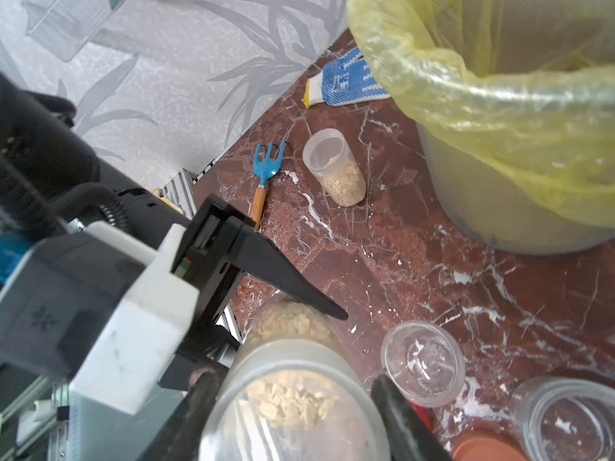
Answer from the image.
From where the camera stands, is the surface at column 233, row 404 or the small blue rake at pixel column 266, row 168 closer? The surface at column 233, row 404
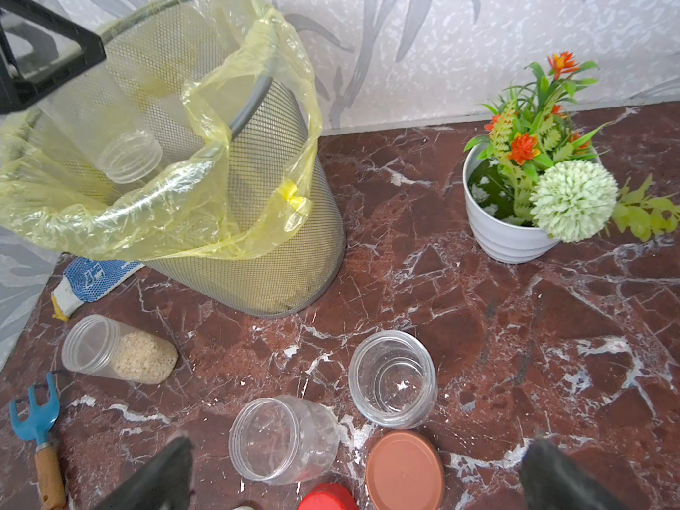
From where the camera stands, is the surface at column 217, row 334 or the surface at column 679, row 348 closer? The surface at column 679, row 348
